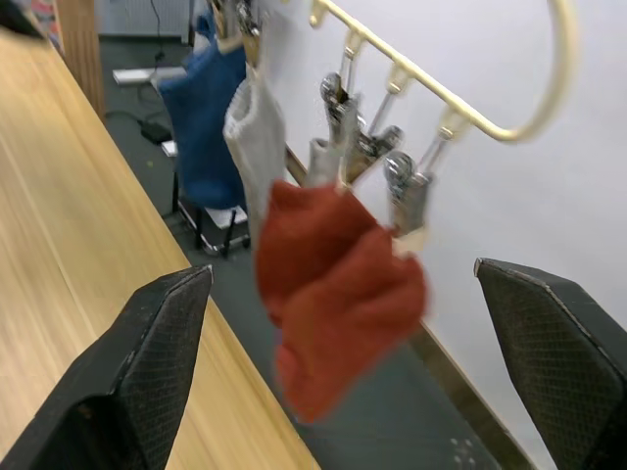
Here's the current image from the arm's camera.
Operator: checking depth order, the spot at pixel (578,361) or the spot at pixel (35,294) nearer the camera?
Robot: The spot at pixel (578,361).
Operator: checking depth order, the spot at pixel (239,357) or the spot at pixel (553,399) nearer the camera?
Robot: The spot at pixel (553,399).
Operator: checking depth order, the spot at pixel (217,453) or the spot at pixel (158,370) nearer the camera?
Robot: The spot at pixel (158,370).
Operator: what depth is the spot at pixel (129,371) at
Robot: 6.0 centimeters.
